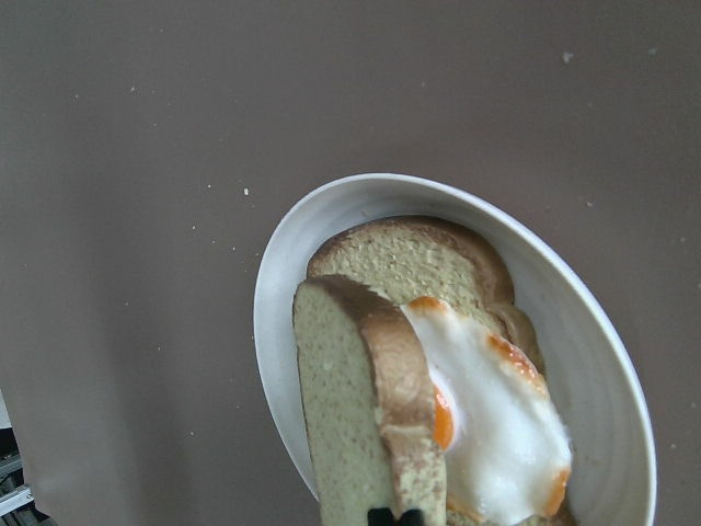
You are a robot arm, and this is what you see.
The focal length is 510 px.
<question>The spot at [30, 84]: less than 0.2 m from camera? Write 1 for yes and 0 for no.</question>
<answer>0</answer>
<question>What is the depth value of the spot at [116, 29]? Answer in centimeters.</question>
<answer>36.6</answer>
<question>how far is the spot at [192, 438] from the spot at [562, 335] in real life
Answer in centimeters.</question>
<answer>36.9</answer>
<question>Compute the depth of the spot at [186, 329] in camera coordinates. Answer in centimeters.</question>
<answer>40.6</answer>
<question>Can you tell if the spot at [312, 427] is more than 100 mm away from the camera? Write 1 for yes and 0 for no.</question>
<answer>1</answer>
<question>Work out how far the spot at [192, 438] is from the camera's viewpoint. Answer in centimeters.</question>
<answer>45.0</answer>
